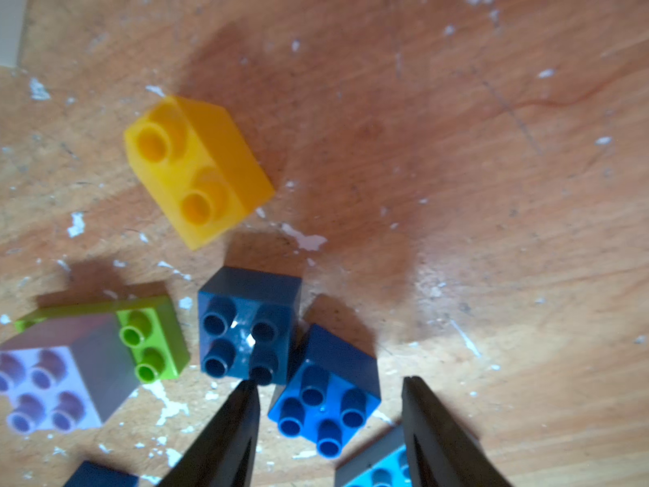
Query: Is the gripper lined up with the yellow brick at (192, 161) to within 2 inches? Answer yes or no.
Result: No.
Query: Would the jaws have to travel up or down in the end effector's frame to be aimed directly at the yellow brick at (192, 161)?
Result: up
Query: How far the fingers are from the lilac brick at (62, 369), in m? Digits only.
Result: 0.091
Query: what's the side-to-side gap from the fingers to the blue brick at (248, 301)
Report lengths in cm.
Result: left by 2.7
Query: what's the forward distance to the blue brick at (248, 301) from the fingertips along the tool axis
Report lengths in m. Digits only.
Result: 0.008
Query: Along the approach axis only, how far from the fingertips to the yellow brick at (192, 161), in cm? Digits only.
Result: 0.5
